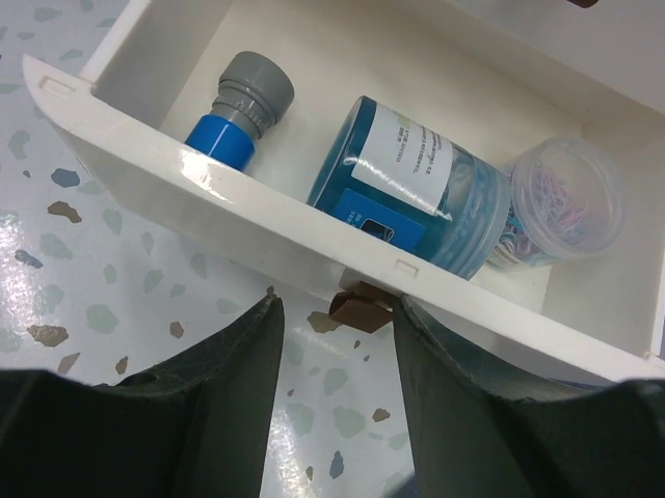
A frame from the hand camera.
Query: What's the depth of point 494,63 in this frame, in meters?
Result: 0.237 metres
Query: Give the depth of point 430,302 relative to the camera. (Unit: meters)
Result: 0.136 metres
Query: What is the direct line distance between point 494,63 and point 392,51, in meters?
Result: 0.062 metres
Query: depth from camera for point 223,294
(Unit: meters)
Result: 0.265 metres
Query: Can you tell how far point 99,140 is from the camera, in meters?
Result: 0.118 metres
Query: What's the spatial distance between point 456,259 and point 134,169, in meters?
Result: 0.116 metres
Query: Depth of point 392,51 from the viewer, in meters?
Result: 0.226 metres
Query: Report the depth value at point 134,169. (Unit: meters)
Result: 0.126 metres
